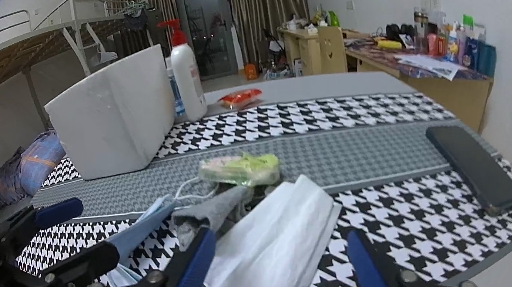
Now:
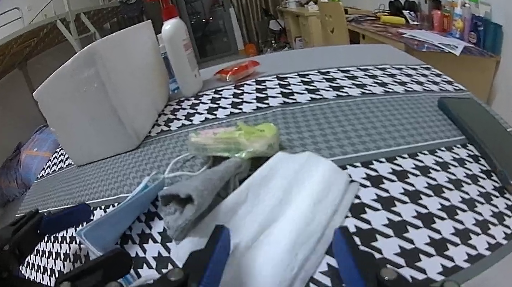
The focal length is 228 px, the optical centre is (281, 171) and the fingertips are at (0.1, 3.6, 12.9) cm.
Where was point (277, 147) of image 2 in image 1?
[278, 176]
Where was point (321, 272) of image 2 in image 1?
[315, 283]
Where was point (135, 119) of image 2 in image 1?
[145, 141]
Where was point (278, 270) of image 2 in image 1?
[281, 281]
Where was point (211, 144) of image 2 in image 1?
[220, 172]
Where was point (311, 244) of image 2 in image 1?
[306, 259]
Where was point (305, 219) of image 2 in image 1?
[300, 238]
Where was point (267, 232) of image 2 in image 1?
[268, 248]
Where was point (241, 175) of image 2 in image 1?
[246, 201]
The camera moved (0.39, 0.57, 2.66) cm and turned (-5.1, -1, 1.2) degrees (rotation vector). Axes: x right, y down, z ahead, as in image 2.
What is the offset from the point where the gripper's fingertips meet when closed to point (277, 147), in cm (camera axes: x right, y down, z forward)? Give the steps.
In image 1: (278, 176)
Lens distortion: small
Corrected for the turn = (278, 176) rotated by (5.1, 1, -1.2) degrees = (282, 156)
Shift in y = 156 - 147 = 9 px, too small to triangulate
Estimated depth ~ 19.4 cm
Right of the camera = (x - centre x) * depth / focal length = (277 - 281) * 19.4 / 228 = -0.3 cm
Down from the camera = (y - centre y) * depth / focal length = (147 - 171) * 19.4 / 228 = -2.0 cm
Offset = (right, down, depth) - fingertips = (-0.3, -2.0, 19.4) - (0.1, 3.6, 12.9) = (-0.4, -5.6, 6.5) cm
Between the fingers? no
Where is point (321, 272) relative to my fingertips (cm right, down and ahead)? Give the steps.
In image 1: (315, 283)
Lens distortion: too large to triangulate
Estimated depth ~ 12.3 cm
Right of the camera ~ 2.4 cm
Down from the camera ~ 5.9 cm
Offset = (right, down, depth) - fingertips = (2.4, 5.9, 12.3) - (0.1, 3.6, 12.9) = (2.3, 2.3, -0.6) cm
Between the fingers? no
